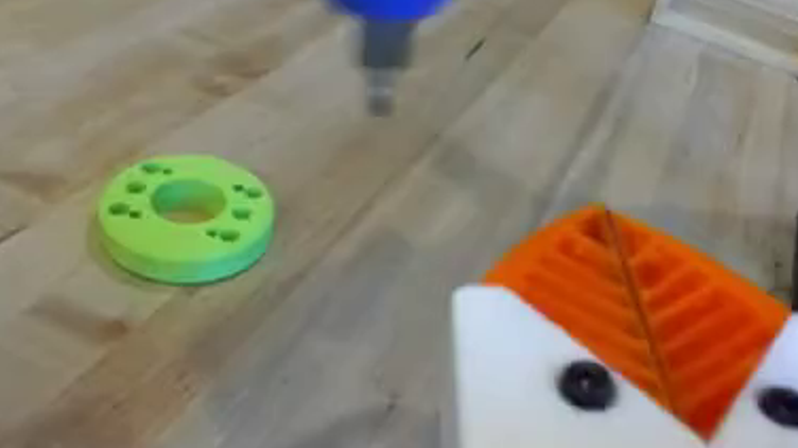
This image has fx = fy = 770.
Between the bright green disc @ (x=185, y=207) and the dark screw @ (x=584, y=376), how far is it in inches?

13.9 inches

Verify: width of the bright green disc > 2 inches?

yes

